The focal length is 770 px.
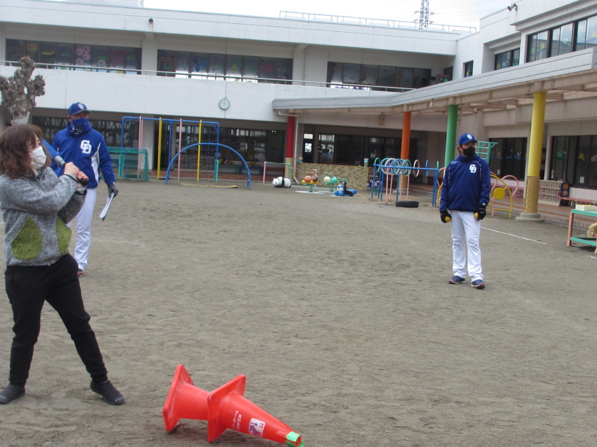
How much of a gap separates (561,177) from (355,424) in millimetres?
27501

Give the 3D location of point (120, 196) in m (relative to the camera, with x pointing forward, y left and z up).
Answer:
(22.85, 5.23, 0.78)

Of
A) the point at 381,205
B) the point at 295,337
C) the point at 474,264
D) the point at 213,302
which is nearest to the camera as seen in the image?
the point at 295,337

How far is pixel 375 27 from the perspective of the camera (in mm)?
42282

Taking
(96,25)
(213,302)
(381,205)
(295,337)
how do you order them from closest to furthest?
1. (295,337)
2. (213,302)
3. (381,205)
4. (96,25)

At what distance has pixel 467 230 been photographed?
1002 cm

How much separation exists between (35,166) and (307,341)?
9.49 feet

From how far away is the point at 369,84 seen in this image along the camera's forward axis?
4412 cm

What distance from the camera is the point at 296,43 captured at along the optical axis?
1641 inches

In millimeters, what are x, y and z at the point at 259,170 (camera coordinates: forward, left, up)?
(43114, 2138, 2935)

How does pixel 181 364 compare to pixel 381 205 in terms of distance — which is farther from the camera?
pixel 381 205

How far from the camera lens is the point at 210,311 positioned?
7.73m

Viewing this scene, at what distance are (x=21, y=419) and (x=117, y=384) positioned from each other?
852mm

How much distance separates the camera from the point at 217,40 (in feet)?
138

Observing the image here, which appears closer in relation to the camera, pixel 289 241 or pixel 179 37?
pixel 289 241

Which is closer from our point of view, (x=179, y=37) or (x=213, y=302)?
(x=213, y=302)

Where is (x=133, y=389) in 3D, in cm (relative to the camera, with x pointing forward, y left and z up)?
(520, 111, -112)

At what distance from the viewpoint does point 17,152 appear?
467cm

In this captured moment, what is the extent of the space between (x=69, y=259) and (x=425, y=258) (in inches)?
337

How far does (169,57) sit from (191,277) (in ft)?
113

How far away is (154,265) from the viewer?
10.6m

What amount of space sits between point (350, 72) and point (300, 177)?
8.38 metres

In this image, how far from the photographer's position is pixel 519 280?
10803 millimetres
